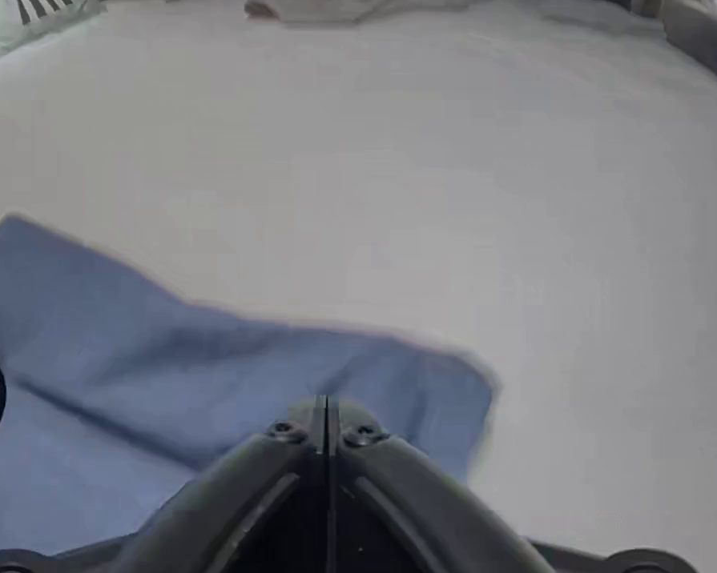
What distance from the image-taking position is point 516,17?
2.460 feet

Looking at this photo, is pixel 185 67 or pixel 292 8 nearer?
pixel 185 67

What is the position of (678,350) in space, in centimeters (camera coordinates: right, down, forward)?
(17.5, 4.3, 21.2)

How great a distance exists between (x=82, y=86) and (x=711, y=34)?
2499 mm

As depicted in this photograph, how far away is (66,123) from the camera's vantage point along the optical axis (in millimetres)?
405

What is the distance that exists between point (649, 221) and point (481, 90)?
0.820 ft

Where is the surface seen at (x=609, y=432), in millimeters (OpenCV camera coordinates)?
(113, 70, 183)

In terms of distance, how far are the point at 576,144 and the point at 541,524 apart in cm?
33.4

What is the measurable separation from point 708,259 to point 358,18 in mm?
681

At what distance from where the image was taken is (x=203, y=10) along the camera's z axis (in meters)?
0.83

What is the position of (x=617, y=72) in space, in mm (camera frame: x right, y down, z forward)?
(385, -295, 545)

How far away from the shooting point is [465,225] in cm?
28.8

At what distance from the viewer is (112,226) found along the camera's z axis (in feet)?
0.92

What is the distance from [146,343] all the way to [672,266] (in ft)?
1.04

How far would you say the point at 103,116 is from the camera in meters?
0.41

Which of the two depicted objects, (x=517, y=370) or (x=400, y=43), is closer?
(x=517, y=370)

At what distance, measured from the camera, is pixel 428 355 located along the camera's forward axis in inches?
8.24

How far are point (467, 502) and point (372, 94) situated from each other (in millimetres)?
437

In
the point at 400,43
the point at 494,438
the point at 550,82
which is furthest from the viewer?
the point at 400,43

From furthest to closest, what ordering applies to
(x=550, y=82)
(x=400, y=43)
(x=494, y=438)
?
(x=400, y=43), (x=550, y=82), (x=494, y=438)

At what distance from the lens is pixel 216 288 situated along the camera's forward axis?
0.24m

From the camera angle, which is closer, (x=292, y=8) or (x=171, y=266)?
(x=171, y=266)

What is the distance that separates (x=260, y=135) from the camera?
1.226ft
